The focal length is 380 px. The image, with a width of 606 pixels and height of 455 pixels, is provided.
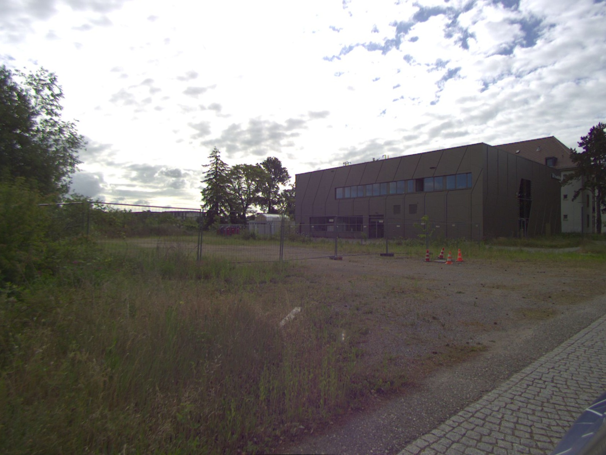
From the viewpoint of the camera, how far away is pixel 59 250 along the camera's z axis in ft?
26.9

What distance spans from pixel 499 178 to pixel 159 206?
38960 millimetres

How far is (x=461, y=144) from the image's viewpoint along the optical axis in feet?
133

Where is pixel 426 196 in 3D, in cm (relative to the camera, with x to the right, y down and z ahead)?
(1426, -349, 4370)

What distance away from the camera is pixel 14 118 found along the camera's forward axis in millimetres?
10663

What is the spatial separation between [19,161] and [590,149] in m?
73.2

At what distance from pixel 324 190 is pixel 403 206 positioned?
1378 centimetres

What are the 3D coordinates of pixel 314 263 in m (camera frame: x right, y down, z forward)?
(0.44, 1.38, 15.06)

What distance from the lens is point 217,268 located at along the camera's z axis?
11.1 meters

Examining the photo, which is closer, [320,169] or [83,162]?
[83,162]

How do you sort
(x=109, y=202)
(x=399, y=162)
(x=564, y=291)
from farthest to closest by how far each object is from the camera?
(x=399, y=162) > (x=109, y=202) > (x=564, y=291)

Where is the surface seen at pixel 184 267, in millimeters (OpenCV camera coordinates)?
(-3608, 1159, 11395)

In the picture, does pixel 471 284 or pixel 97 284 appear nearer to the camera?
pixel 97 284

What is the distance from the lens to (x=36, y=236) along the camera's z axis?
747 centimetres

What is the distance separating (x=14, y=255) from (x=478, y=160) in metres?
40.8

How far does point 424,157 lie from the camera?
43895mm

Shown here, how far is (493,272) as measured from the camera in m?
12.8

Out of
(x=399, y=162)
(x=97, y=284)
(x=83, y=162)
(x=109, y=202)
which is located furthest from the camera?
(x=399, y=162)

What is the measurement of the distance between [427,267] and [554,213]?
50409 millimetres

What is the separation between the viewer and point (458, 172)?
4103 cm

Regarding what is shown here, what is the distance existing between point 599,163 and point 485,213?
33700 millimetres

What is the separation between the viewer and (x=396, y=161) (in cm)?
4676

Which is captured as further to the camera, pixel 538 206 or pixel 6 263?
pixel 538 206
